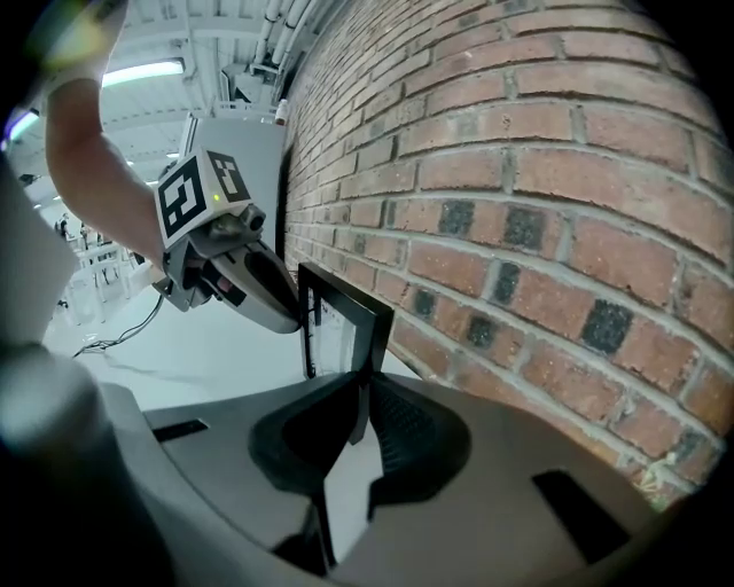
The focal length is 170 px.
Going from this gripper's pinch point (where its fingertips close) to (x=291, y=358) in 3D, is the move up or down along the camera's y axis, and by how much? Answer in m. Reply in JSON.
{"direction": "down", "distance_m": 0.055}

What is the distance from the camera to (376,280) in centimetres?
31.6

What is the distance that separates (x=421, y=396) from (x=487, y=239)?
0.550 ft

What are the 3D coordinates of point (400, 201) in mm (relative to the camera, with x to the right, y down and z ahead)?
(50, -138, 248)

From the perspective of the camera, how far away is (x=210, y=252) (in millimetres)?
118

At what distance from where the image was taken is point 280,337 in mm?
297

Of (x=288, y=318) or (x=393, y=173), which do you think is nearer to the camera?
(x=288, y=318)

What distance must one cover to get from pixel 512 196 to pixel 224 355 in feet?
1.424

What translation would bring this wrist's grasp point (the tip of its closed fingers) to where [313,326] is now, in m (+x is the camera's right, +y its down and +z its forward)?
(-0.042, -0.021, 0.044)

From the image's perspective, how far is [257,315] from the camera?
15.0 centimetres

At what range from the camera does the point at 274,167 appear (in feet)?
2.520

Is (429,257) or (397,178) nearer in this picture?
(429,257)

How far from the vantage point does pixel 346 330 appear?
11.9cm

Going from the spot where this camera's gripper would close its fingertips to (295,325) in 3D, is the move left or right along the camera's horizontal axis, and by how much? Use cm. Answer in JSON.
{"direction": "left", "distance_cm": 6.5}

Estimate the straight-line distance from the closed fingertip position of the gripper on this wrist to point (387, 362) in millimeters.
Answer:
184

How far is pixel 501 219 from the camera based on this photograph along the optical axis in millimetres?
143

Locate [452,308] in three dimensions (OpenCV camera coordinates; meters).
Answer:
(0.103, 0.022, 0.201)

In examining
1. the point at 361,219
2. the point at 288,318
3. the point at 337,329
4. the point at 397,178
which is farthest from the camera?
the point at 361,219

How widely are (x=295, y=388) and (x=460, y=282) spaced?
7.57 inches

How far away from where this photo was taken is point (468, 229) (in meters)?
0.174

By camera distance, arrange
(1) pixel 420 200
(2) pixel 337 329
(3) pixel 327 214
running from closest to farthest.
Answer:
(2) pixel 337 329 → (1) pixel 420 200 → (3) pixel 327 214

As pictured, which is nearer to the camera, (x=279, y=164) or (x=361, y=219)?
(x=361, y=219)

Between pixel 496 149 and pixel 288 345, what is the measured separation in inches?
15.66

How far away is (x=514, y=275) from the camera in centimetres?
14.1

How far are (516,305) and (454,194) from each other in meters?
0.142

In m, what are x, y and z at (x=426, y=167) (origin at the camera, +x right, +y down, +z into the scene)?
(0.079, -0.169, 0.203)

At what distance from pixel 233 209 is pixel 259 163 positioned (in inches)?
37.52
